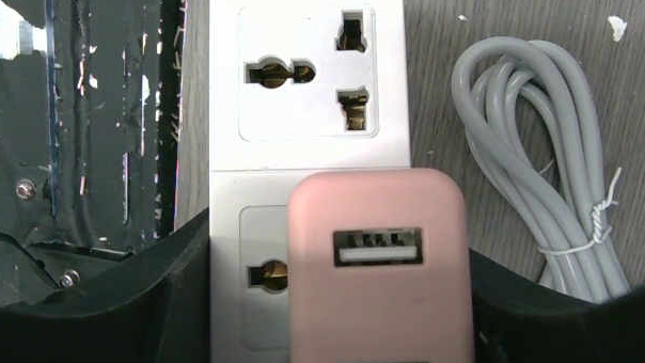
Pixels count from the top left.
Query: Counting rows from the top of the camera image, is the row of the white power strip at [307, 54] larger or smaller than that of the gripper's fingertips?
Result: smaller
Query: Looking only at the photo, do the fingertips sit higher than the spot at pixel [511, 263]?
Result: yes
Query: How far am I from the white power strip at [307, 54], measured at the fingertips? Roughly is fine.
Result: 6 cm
